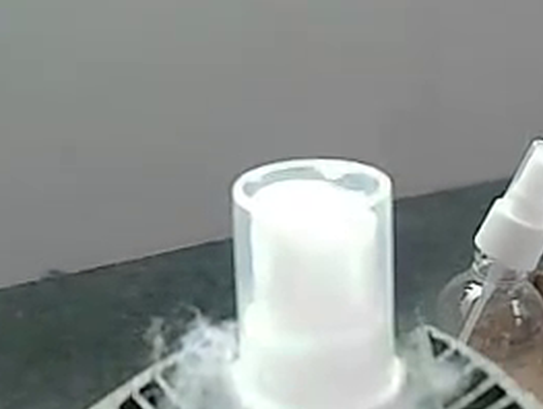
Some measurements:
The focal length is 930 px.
Operator: Is point (304, 87) farther from the camera than point (87, 356), or is it the other way around? Reply in plain English.
Robot: I think point (304, 87).
Operator: Is point (207, 232) farther from the camera than point (15, 362), or is it the other way around? Reply in plain English.
Robot: I think point (207, 232).
Operator: Say how far point (87, 356) is from point (304, 87). Reply in plain English.
Robot: It's about 20.6 cm.
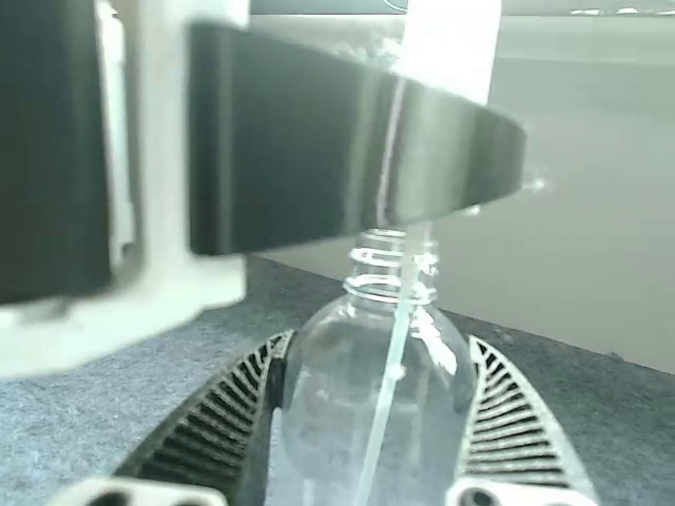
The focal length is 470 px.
Operator: Is the thin translucent dip tube at (392, 349) farther from the camera than point (635, 409), or is it the other way around? Reply in plain English.
Robot: I think point (635, 409).
Operator: Is point (595, 271) farther from the camera than point (6, 480), or is it the other way around? Reply in plain English.
Robot: I think point (595, 271).
Operator: Say how far point (595, 271) is from the thin translucent dip tube at (392, 349). Reply in plain English.
Robot: It's about 37.7 cm.
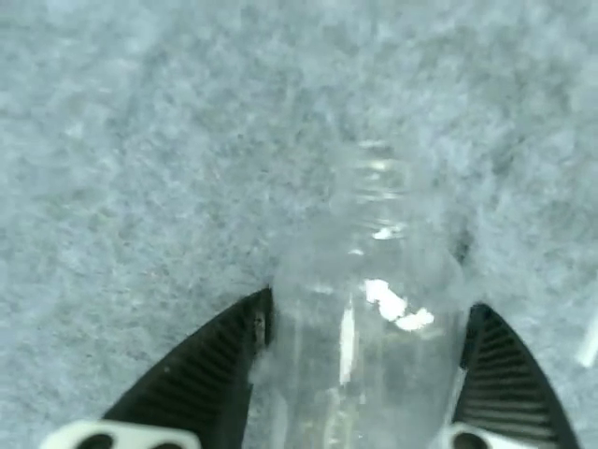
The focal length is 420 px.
Operator: Say how far the grey carpet at (140, 140) is from point (507, 220). Reply in plain English.
Robot: It's about 9.1 cm.
